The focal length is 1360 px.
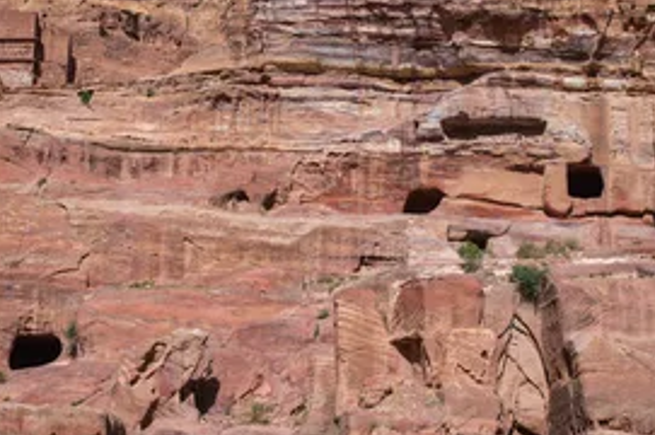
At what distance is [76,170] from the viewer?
3303 cm

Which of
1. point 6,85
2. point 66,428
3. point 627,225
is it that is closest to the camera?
point 66,428

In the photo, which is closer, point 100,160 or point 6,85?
point 100,160

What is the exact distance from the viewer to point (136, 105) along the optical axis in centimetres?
3644

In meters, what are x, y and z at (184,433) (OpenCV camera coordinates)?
(-2.47, 3.73, 23.81)

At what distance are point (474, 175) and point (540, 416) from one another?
1051cm

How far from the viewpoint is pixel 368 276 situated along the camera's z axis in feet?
88.4

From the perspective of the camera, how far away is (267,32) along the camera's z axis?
37611 millimetres

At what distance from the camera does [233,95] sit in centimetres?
3564

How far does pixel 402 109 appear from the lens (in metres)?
36.8

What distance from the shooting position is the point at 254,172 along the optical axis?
3383 centimetres

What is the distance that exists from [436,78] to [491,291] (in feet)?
43.1

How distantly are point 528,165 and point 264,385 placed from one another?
11.3 metres

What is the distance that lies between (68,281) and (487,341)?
9.87 metres

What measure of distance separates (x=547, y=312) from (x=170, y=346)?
689 cm

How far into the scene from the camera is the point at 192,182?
33.4m

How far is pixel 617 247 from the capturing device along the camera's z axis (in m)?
29.9

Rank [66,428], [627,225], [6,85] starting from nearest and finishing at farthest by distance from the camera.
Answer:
[66,428] < [627,225] < [6,85]

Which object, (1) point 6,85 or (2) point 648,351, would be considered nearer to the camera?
(2) point 648,351

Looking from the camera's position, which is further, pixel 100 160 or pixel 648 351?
pixel 100 160

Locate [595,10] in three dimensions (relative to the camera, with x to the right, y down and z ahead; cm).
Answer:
(731, -563, 3717)

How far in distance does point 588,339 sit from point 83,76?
32.0m

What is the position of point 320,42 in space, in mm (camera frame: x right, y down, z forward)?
(-198, -4826, 37401)
